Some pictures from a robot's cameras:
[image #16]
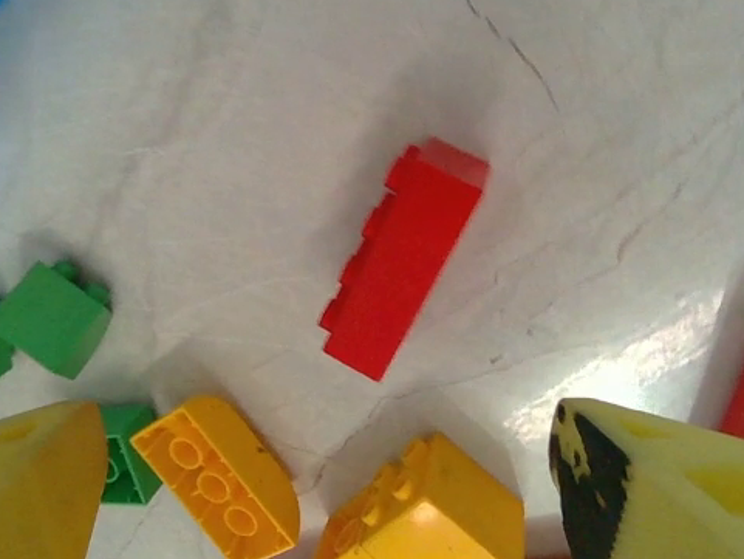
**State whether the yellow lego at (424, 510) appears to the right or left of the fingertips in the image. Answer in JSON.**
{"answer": "right"}

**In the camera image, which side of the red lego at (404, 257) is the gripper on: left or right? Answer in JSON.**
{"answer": "left"}

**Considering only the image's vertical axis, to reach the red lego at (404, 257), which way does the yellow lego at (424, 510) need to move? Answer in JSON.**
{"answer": "up"}

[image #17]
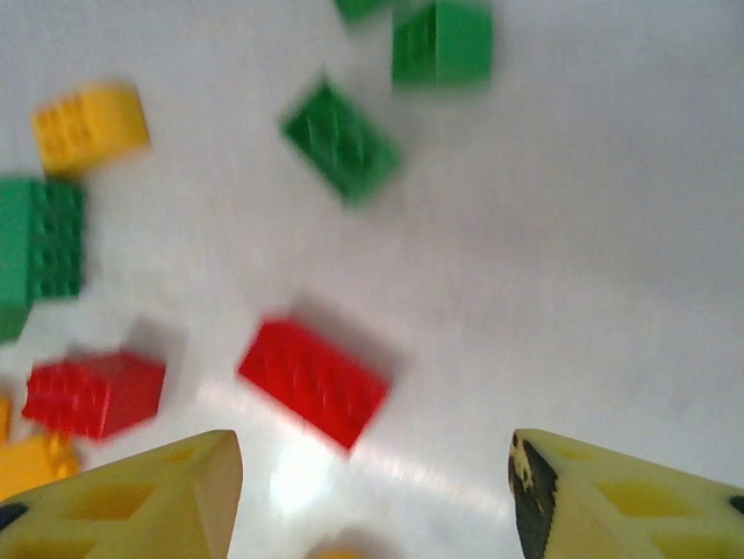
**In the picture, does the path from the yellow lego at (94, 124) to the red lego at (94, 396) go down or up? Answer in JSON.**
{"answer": "down"}

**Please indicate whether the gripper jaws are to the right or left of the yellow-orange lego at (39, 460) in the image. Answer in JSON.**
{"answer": "right"}

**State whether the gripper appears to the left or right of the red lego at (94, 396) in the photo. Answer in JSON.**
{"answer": "right"}

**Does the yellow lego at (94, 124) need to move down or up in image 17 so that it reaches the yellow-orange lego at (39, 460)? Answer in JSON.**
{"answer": "down"}

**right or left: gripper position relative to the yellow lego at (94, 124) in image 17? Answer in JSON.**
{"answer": "right"}

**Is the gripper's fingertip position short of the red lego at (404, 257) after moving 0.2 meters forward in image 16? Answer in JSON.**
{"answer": false}

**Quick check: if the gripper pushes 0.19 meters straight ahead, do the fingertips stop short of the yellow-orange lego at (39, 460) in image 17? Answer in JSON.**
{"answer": false}

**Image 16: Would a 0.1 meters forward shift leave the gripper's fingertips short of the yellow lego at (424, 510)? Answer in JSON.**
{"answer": false}

